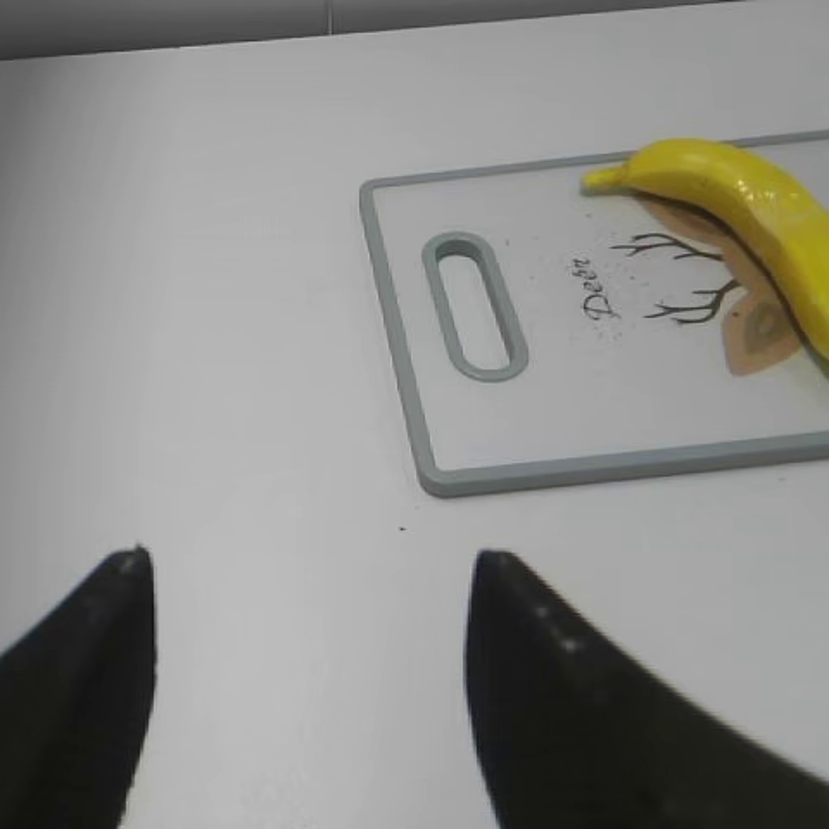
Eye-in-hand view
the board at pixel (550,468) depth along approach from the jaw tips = 24.6 centimeters
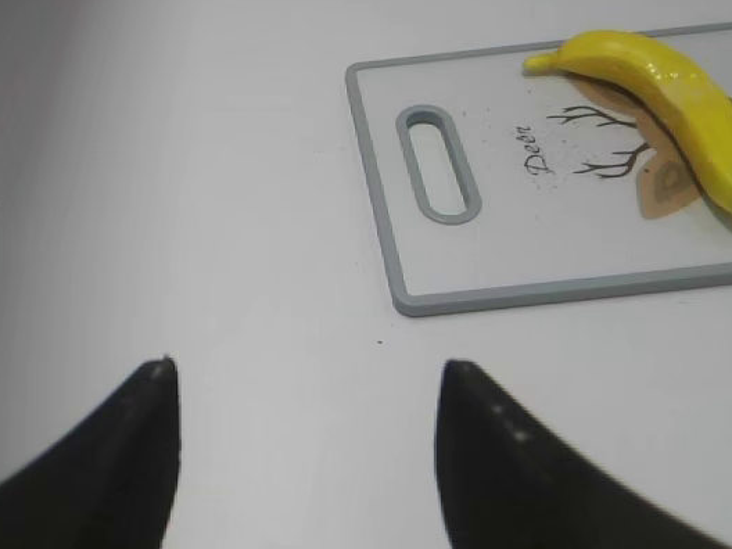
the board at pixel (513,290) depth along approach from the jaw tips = 25.1 centimeters
